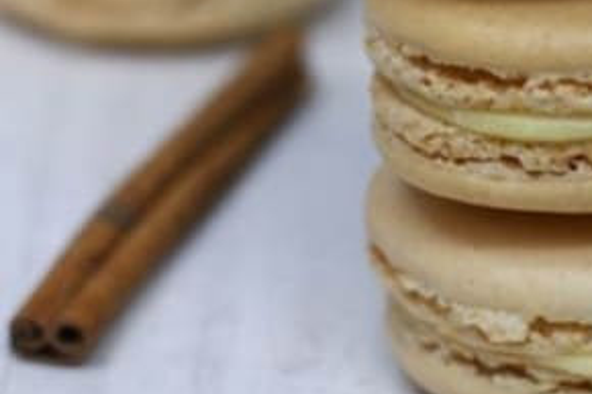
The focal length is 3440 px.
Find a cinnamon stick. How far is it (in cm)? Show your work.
Pixel: (158, 207)
Endpoints: (23, 354), (297, 35)
Apparent size = sqrt((297 - 23)**2 + (354 - 35)**2) = 421 px
Actual size ~ 4.6 cm
Depth = focal length * actual size / apparent size = 3440 * 4.6 / 421 = 37.6 cm
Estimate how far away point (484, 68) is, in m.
0.327
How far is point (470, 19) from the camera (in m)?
0.327
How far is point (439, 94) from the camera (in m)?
0.329
